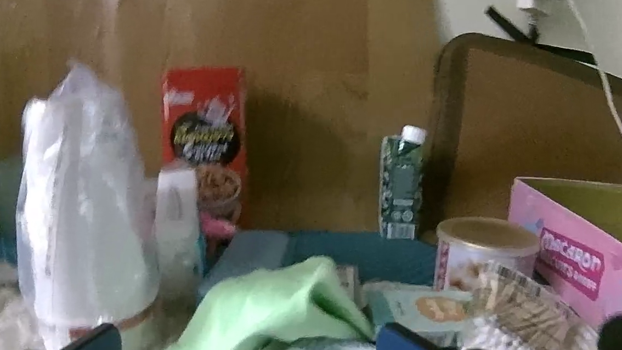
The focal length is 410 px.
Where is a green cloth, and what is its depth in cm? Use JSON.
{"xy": [291, 304], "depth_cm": 19.7}
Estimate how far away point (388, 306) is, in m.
0.23
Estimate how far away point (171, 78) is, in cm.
39.1
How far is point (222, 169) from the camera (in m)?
0.42
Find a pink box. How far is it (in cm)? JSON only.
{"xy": [599, 276], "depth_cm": 21.6}
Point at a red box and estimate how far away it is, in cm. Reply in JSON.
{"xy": [203, 101], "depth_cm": 39.6}
